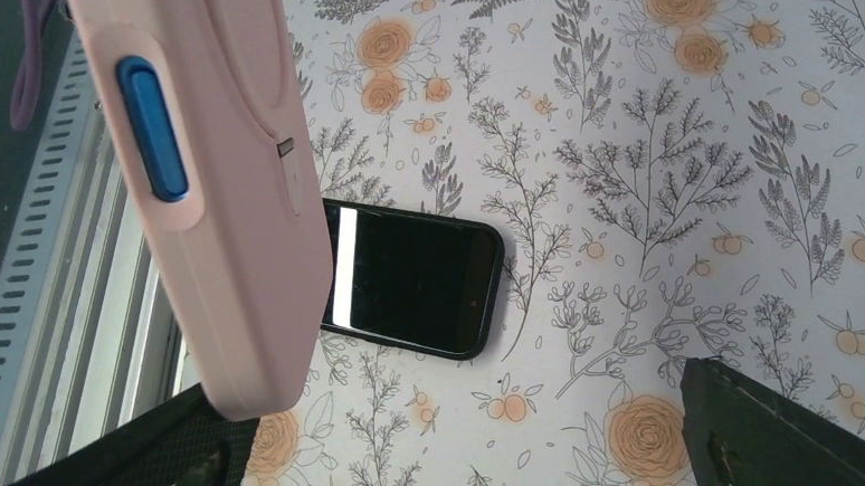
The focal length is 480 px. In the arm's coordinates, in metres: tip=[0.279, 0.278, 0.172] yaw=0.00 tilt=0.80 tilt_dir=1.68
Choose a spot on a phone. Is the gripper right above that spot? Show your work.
Phone: at (417, 261)
Where the gripper would land: (515, 395)
Error right in the image ≈ -0.052 m
Error up in the image ≈ 0.071 m
Image right, in the arm's axes = (cos(yaw), sin(yaw)) = (cos(0.00), sin(0.00)) = (1.000, 0.000)
Image up, in the arm's axes = (-sin(yaw), cos(yaw)) = (0.000, 1.000)
Move = error right × image right + error up × image up = -0.052 × (1.000, 0.000) + 0.071 × (0.000, 1.000) = (-0.052, 0.071) m
Target = tip + move = (0.279, 0.278) + (-0.052, 0.071) = (0.227, 0.349) m
Distance to move = √((-0.052)² + 0.071²) = 0.088 m
Lined up (within 0.02 m)? 0.088 ≥ 0.02, so no
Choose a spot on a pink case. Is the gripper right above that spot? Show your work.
Pink case: at (180, 8)
Where the gripper would land: (515, 395)
Error right in the image ≈ -0.031 m
Error up in the image ≈ 0.047 m
Image right, in the arm's axes = (cos(yaw), sin(yaw)) = (cos(0.00), sin(0.00)) = (1.000, 0.000)
Image up, in the arm's axes = (-sin(yaw), cos(yaw)) = (0.000, 1.000)
Move = error right × image right + error up × image up = -0.031 × (1.000, 0.000) + 0.047 × (0.000, 1.000) = (-0.031, 0.047) m
Target = tip + move = (0.279, 0.278) + (-0.031, 0.047) = (0.248, 0.325) m
Distance to move = √((-0.031)² + 0.047²) = 0.056 m
Lined up (within 0.02 m)? 0.056 ≥ 0.02, so no
